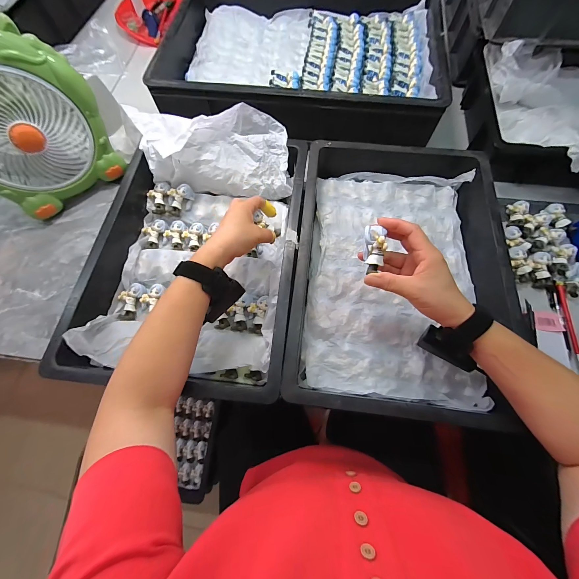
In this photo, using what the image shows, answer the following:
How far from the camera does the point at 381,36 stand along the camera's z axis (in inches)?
23.68

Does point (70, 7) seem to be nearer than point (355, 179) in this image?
No

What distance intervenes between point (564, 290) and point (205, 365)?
587 mm

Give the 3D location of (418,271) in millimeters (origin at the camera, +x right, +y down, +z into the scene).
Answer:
(151, -21, 305)

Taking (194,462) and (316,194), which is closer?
(316,194)

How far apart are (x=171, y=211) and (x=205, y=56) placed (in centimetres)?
43.8

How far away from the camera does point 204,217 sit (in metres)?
0.496

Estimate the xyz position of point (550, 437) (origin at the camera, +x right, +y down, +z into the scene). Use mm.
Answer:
(267, 151, 266)

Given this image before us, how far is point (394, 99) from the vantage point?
0.495 metres

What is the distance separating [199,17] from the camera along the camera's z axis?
65.3 cm

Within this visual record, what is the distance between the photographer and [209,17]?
66.1 cm

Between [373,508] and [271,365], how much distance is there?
0.173 m

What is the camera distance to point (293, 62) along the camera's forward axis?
61.3 centimetres

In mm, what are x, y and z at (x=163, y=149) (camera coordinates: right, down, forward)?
(-211, -233, 434)

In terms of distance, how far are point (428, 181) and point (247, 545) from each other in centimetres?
58.1

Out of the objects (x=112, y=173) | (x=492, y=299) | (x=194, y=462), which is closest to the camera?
(x=492, y=299)

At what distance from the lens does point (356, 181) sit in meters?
0.518

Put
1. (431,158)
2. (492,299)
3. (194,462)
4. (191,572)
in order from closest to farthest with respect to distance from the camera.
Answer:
1. (191,572)
2. (492,299)
3. (431,158)
4. (194,462)

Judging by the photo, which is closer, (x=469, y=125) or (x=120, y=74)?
(x=469, y=125)

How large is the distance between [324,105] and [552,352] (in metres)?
0.581

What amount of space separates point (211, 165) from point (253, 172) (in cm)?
7.3

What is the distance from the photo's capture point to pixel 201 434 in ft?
2.996

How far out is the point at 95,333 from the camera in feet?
1.298
